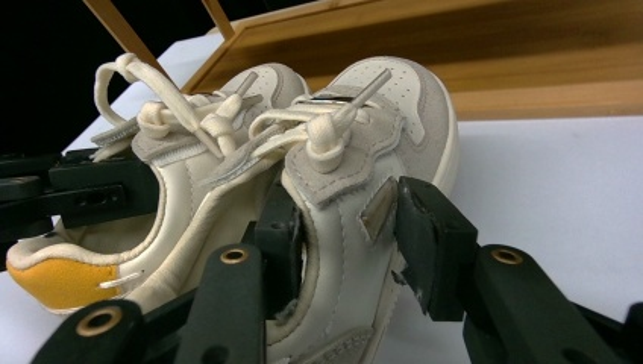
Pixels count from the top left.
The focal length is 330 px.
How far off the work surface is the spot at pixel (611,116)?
around 0.0 inches

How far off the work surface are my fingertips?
around 3.0 inches

